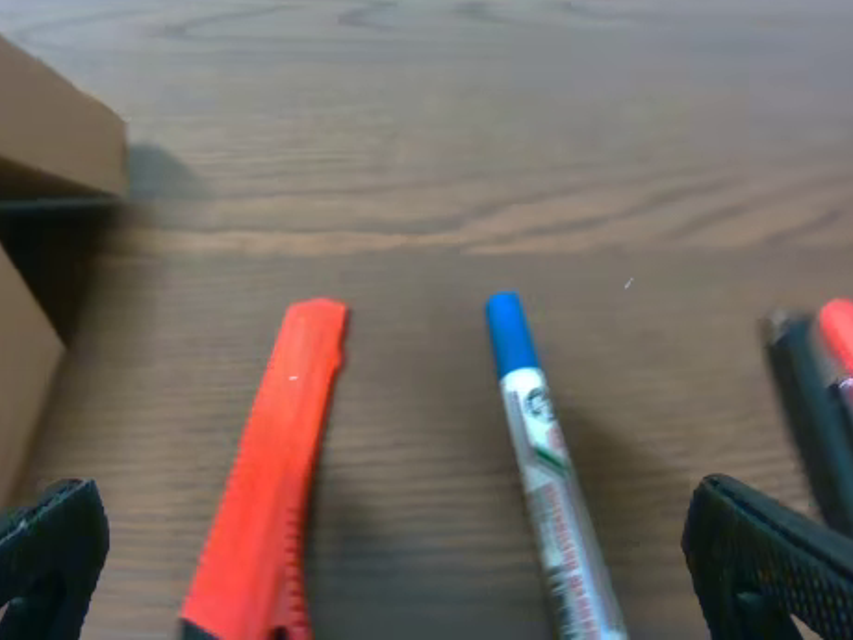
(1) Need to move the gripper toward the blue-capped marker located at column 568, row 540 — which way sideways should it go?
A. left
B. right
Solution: B
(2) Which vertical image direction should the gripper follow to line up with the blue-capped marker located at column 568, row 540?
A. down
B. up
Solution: A
